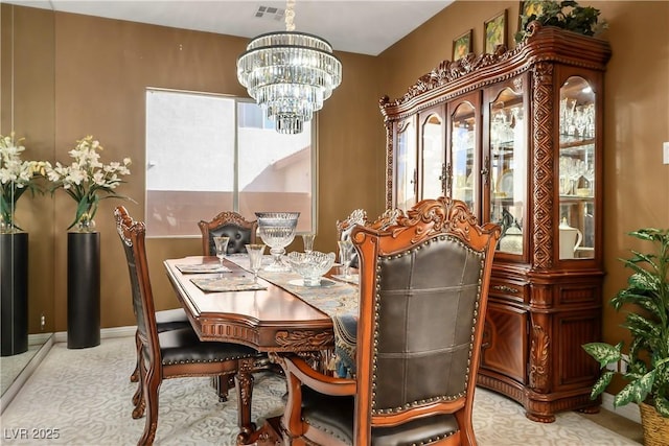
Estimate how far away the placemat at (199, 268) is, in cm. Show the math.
Edges: (177, 269), (228, 268)
Real size ≈ 31.5 cm
Apparent size = √((228 - 177)² + (269 - 268)²) = 51 px
Focal length ≈ 460 px
Distance = focal length · real size / apparent size = 460 · 31.5 / 51 = 284.1 cm
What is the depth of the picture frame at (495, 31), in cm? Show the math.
Edges: (506, 9), (484, 52)
Real size ≈ 36.9 cm
Apparent size = √((506 - 484)² + (52 - 9)²) = 48 px
Distance = focal length · real size / apparent size = 460 · 36.9 / 48 = 353.6 cm
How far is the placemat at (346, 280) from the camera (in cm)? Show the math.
Edges: (330, 276), (359, 276)
Real size ≈ 15.7 cm
Apparent size = 359 - 330 = 29 px
Distance = focal length · real size / apparent size = 460 · 15.7 / 29 = 249.0 cm
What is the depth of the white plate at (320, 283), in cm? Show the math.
Edges: (288, 282), (336, 282)
Real size ≈ 24.6 cm
Apparent size = 336 - 288 = 48 px
Distance = focal length · real size / apparent size = 460 · 24.6 / 48 = 235.8 cm
